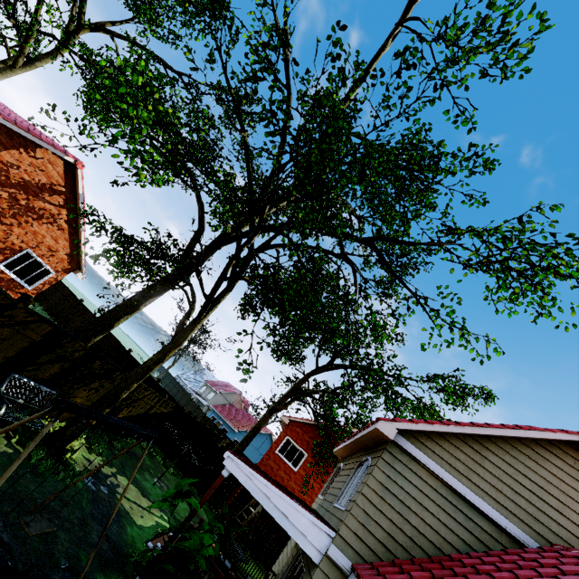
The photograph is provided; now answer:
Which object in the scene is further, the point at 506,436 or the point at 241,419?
the point at 241,419

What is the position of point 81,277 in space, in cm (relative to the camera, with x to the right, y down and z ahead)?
(-1182, -70, 1648)

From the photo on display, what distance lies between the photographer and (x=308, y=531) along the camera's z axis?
6809 mm

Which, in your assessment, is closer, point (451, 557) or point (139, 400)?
point (451, 557)

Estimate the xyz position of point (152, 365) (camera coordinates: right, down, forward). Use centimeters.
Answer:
(-445, 248, 940)

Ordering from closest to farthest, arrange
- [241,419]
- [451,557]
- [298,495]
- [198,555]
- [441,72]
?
[441,72] < [198,555] < [451,557] < [298,495] < [241,419]

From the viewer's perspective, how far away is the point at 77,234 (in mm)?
15289

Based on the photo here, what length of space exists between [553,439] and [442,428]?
2.95m

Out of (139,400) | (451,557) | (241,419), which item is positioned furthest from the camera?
(241,419)

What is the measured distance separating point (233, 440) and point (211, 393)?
2012 centimetres

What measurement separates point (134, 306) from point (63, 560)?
10222mm

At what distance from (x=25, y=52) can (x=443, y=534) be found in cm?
4184

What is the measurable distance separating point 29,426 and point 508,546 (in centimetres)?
1241

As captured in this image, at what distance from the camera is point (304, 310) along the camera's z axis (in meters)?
6.94

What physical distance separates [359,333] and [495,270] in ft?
17.6

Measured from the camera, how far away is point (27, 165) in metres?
12.1

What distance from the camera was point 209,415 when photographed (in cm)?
4859

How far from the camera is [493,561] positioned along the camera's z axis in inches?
232

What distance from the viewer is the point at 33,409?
865 centimetres

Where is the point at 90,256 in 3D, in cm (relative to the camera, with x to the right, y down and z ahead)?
(-566, -94, 826)

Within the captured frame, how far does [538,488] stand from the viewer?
7277 mm

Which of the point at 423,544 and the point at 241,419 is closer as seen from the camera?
the point at 423,544

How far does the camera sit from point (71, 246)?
1537 cm
